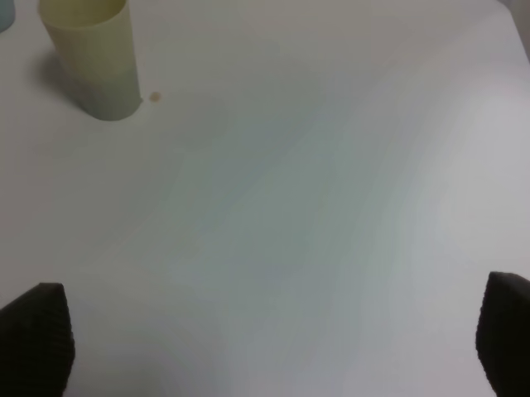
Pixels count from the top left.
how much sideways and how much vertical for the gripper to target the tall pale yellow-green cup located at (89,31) Left: 12.5 cm and up: 4.3 cm.
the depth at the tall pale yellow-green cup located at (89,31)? 37.8 cm.
